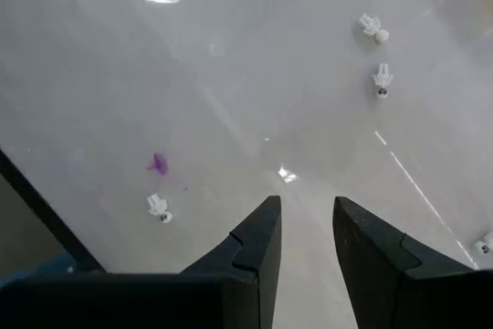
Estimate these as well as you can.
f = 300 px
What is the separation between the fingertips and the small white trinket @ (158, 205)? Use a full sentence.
Measured at the fingertips, my distance to the small white trinket @ (158, 205) is 26.2cm.
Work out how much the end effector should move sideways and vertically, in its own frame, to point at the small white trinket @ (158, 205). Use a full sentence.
To center the small white trinket @ (158, 205) on the tool axis, the gripper moves 15.0cm to the left and 10.1cm down.
